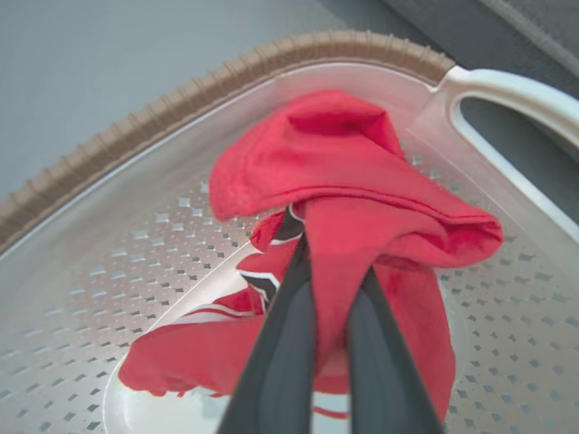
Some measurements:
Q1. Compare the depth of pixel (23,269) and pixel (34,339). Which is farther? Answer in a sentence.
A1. Pixel (34,339) lies farther out.

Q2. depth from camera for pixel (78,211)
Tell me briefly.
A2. About 4.6 in from the camera.

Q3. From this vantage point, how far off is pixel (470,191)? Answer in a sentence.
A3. The camera is 5.7 in from pixel (470,191).

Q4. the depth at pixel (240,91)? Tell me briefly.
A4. Maybe 4.7 in.

